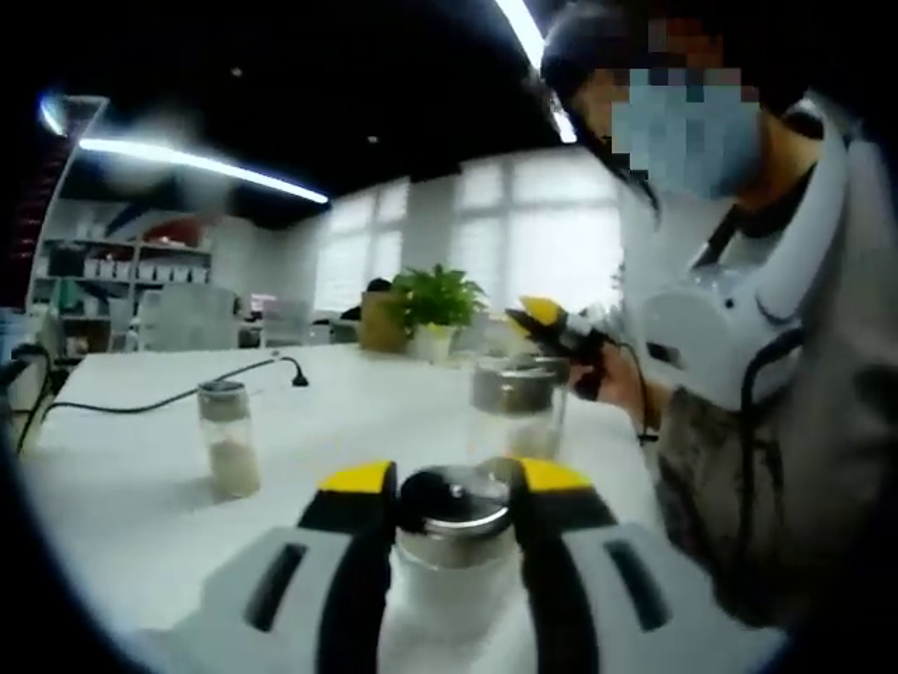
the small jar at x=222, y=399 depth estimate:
16 cm
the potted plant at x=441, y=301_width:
33 cm
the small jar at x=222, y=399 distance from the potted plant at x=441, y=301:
95 cm
